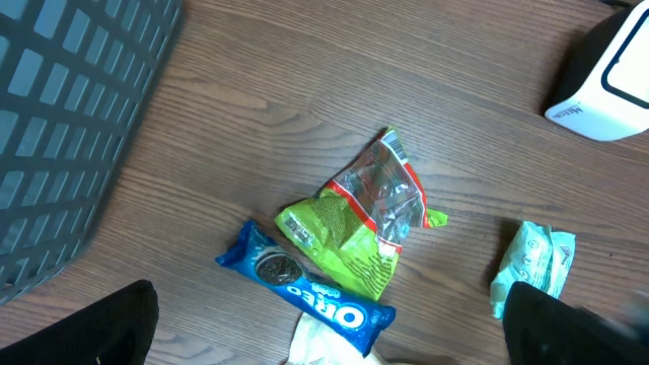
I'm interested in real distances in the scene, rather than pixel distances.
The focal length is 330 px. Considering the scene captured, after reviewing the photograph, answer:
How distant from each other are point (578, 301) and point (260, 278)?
38.3 centimetres

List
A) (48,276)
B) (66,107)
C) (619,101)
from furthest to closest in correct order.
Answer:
(619,101) > (48,276) > (66,107)

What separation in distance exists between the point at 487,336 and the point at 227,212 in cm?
34.0

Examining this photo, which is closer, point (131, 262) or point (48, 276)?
point (48, 276)

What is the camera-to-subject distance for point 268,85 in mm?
376

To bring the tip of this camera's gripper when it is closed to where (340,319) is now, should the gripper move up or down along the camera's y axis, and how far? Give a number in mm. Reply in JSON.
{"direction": "down", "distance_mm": 108}

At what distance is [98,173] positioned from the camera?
304 millimetres

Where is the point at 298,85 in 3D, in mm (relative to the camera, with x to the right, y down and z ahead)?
(-31, -112, 378)

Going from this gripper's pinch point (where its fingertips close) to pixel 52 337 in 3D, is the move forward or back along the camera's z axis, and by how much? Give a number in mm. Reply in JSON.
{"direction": "back", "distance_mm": 33}

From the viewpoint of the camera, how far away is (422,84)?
1.268 ft

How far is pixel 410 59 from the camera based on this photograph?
38.6 centimetres

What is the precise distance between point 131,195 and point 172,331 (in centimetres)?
16.0

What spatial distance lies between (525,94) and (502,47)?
64mm

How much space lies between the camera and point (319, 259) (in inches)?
14.11

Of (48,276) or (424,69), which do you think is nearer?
(48,276)

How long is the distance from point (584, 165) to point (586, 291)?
154mm

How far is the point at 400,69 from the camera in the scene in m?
0.385

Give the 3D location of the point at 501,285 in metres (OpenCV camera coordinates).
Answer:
(0.199, 0.115, 0.370)

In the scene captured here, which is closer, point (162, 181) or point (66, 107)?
point (66, 107)

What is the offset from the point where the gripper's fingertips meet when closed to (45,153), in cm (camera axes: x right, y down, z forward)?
(-19.0, -5.4, 12.6)

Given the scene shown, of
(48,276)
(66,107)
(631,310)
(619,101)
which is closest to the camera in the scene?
(66,107)

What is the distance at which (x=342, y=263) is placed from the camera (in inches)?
14.01

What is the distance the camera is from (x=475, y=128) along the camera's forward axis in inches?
15.36

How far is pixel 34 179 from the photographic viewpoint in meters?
0.221

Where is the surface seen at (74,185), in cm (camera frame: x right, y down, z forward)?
(-20.8, 0.1, 27.0)

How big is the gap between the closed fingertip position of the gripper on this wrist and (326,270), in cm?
27.4

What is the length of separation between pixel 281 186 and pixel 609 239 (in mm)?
405
